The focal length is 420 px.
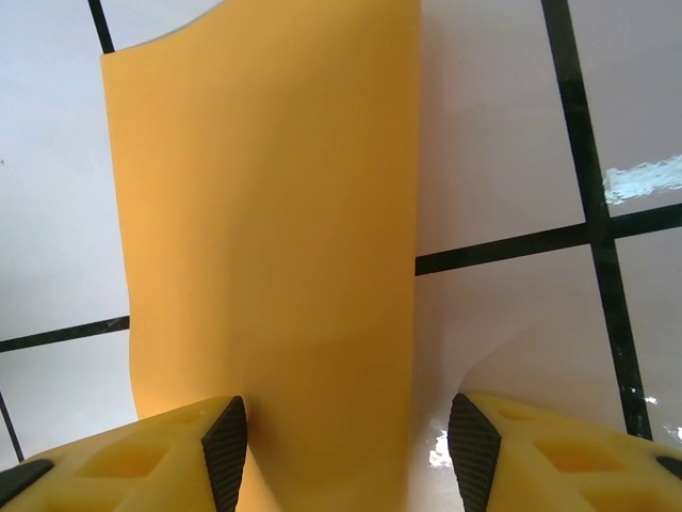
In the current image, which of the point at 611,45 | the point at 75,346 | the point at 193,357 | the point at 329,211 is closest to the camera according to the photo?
the point at 611,45

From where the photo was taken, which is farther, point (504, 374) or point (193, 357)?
point (193, 357)

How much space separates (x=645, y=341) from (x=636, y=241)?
0.062 feet

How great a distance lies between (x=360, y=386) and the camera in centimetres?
9.9

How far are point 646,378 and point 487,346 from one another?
0.094 feet

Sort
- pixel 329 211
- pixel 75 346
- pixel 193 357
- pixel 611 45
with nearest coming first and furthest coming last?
1. pixel 611 45
2. pixel 329 211
3. pixel 193 357
4. pixel 75 346

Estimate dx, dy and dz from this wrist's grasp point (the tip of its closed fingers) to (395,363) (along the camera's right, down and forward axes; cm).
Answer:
(1.0, -1.1, 0.2)

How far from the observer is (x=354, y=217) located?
0.297ft

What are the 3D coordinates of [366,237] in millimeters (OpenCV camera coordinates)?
(5, -5, 91)

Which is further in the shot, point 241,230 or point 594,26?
point 241,230

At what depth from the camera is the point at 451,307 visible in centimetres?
8.9

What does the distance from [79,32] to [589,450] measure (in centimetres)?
14.9

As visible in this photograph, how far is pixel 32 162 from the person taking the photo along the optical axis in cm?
12.6

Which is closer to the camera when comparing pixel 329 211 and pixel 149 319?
pixel 329 211

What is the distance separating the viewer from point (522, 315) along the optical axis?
0.084 meters

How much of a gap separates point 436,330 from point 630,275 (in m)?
0.037

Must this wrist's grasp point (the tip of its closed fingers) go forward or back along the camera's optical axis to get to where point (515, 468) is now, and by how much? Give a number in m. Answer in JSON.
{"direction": "back", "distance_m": 0.032}

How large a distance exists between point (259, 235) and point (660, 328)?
0.272 feet

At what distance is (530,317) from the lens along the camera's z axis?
0.274 ft

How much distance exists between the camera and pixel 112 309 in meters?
0.126

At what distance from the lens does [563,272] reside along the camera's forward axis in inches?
3.14

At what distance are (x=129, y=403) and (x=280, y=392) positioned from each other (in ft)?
0.192

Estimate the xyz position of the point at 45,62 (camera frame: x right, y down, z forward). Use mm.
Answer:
(-83, -56, 117)

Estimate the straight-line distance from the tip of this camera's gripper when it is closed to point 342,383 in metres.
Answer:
0.009

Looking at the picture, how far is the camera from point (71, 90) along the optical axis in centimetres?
11.5

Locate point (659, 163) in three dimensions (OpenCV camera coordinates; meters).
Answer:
(0.055, -0.017, 0.071)

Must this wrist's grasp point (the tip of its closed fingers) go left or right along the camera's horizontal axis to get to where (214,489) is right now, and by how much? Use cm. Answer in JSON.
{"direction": "left", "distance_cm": 2.4}
